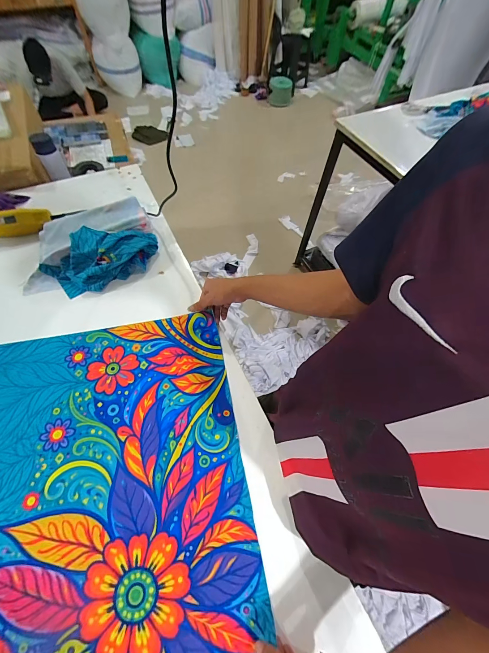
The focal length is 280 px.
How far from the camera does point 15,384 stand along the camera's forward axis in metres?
0.570

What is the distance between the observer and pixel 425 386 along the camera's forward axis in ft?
0.655

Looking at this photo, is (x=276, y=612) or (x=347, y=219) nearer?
(x=276, y=612)

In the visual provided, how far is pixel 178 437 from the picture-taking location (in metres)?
0.537

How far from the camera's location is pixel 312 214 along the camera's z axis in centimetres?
148.5

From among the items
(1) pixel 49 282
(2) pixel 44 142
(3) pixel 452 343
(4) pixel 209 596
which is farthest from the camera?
(2) pixel 44 142

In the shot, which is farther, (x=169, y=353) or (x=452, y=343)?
(x=169, y=353)

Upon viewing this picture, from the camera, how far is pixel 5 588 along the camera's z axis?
1.371ft

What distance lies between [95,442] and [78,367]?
166 mm

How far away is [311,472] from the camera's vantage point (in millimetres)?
386

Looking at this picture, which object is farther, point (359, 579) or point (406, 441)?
point (359, 579)

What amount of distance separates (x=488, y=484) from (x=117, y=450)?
0.541m

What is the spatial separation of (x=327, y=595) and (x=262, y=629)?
0.358 feet

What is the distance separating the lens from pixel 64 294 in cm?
68.3

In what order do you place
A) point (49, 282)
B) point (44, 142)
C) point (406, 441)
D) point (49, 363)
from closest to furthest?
point (406, 441) < point (49, 363) < point (49, 282) < point (44, 142)

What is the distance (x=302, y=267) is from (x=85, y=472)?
61.96 inches

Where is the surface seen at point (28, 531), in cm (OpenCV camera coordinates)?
(-35.2, 33.4, 45.2)

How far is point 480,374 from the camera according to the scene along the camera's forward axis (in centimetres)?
17.0

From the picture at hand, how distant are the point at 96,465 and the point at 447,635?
1.783ft

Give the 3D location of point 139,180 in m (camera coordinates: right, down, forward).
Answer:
(-0.343, -0.480, 0.911)

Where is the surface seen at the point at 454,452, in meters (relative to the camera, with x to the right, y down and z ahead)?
(0.145, 0.087, 0.192)

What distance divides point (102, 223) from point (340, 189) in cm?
190.7

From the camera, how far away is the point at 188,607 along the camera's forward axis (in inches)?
16.46
